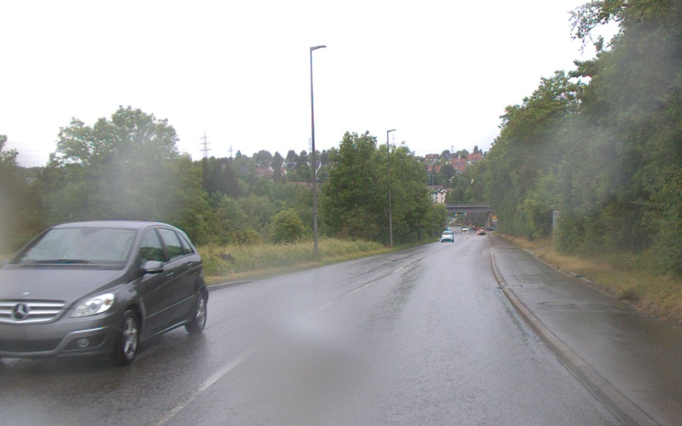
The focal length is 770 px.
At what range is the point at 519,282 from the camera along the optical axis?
20.6 metres

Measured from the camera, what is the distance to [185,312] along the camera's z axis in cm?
1031

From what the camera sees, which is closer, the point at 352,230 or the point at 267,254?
the point at 267,254

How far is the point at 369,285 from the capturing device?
21981mm

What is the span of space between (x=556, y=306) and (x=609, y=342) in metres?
4.28

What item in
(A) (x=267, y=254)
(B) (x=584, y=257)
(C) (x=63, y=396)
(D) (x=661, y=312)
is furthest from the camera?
(A) (x=267, y=254)

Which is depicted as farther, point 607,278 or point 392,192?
point 392,192

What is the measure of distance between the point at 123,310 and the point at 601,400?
5.35m

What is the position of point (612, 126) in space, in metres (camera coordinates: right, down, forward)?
(8.70, -2.64, 24.39)

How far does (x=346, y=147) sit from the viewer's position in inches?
2659

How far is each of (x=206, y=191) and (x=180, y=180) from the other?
16.4ft

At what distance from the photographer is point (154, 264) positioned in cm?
992

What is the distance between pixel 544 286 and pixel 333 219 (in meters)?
48.7

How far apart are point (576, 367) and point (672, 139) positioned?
769 cm

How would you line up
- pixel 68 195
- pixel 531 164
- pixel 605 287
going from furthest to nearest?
pixel 68 195, pixel 531 164, pixel 605 287

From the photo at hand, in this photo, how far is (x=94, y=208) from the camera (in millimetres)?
59283

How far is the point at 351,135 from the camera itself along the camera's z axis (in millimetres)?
69264

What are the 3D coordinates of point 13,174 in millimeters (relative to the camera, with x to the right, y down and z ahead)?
(-29627, -3262, 72172)

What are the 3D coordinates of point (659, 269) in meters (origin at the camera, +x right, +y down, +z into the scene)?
(6.85, 1.16, 16.23)

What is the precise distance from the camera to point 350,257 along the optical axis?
4495 cm

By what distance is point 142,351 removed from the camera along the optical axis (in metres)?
9.38

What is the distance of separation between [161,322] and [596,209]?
1884cm

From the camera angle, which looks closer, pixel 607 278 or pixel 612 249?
pixel 607 278
